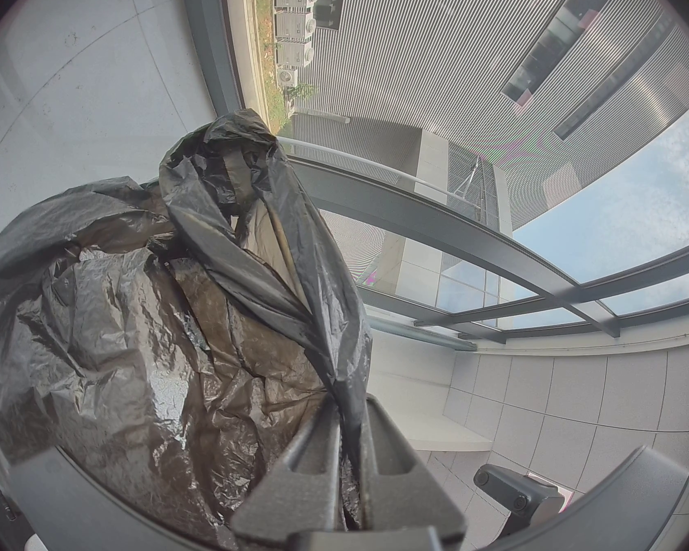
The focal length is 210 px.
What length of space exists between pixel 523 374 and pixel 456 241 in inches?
56.38

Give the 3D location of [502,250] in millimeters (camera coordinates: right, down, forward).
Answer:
(690, -114, 795)

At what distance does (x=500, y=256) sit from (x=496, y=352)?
1481 mm

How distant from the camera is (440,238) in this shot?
807mm

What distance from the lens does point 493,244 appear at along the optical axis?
2.634 feet

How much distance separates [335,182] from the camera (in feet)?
2.680

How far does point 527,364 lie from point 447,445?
967 millimetres

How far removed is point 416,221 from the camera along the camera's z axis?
820 millimetres

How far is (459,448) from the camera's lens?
1375 mm

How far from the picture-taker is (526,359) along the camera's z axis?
1.307 m

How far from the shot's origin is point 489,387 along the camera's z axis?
1.626 metres

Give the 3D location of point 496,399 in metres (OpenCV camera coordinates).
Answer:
(1.370, 1.100, 1.461)

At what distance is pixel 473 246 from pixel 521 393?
4.635ft

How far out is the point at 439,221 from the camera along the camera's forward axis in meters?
0.818

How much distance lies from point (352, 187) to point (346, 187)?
0.023 metres

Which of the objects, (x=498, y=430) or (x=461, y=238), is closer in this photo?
(x=461, y=238)

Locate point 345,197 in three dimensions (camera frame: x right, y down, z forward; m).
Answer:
(0.003, -0.310, 0.816)

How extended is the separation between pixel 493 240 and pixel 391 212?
1.557 feet

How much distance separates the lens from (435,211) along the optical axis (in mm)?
824
